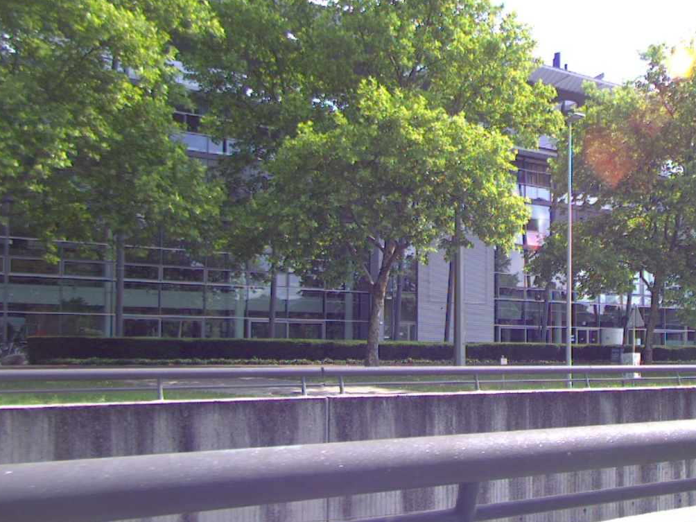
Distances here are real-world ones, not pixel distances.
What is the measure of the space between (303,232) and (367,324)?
23.8 meters

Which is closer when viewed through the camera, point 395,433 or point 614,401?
point 395,433

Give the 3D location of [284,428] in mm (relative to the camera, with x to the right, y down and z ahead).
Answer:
(-882, 2263, 9642)

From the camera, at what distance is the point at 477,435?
10.8 meters

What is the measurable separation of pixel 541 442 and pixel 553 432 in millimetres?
291

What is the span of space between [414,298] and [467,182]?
30.2 meters

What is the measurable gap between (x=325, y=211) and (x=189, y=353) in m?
12.9

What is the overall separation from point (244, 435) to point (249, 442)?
12 cm

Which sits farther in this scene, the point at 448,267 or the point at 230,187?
the point at 448,267

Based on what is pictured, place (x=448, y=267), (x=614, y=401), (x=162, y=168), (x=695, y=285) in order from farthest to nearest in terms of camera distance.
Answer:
(x=448, y=267)
(x=695, y=285)
(x=162, y=168)
(x=614, y=401)

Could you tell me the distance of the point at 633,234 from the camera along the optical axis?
29.8 metres

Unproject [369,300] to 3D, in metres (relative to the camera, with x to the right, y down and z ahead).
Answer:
(1.53, 2.70, 48.23)

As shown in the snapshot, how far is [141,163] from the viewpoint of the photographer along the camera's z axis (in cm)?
2068

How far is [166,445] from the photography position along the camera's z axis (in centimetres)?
908

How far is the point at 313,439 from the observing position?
9.80 m

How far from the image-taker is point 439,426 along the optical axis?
1059 centimetres

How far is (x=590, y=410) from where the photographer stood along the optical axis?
38.5ft

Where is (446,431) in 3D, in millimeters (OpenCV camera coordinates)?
(1560, 2599, 10594)

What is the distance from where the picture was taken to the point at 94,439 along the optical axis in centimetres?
886

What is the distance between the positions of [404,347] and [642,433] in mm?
22789

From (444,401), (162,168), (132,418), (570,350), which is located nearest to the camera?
(132,418)

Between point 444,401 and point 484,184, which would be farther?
point 484,184

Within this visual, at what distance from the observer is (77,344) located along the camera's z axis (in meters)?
30.5
